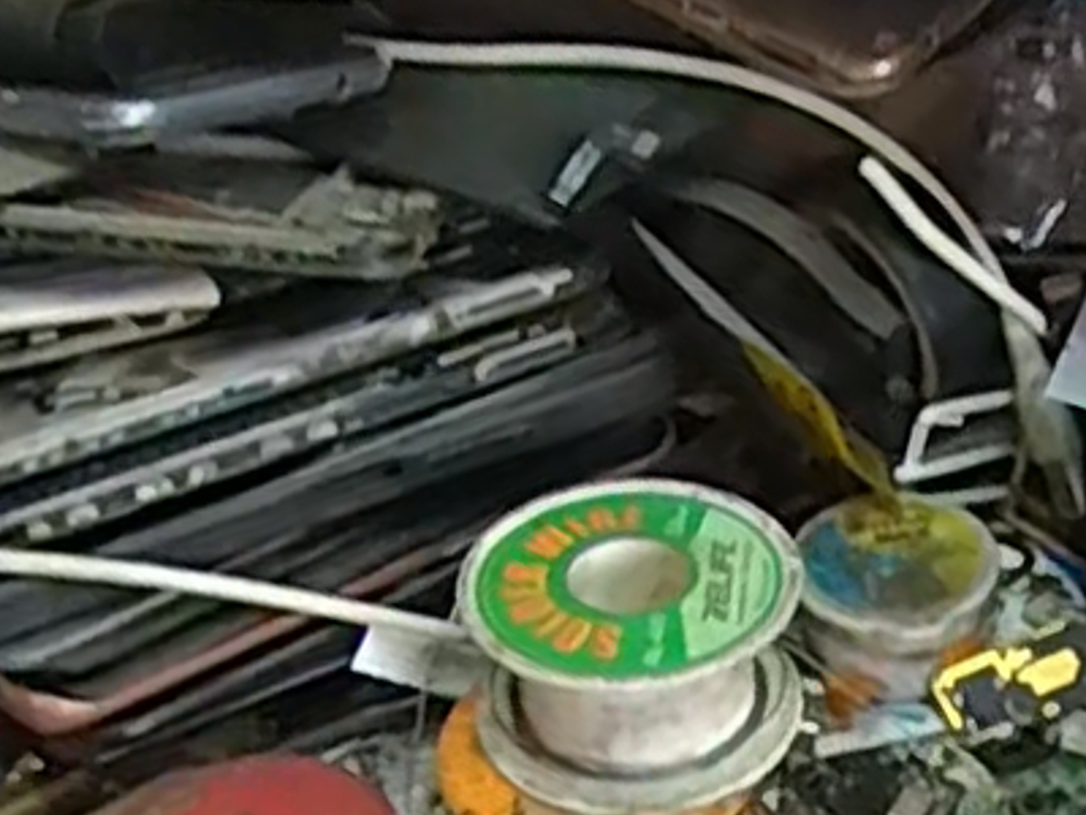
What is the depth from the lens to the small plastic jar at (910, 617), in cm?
32.0
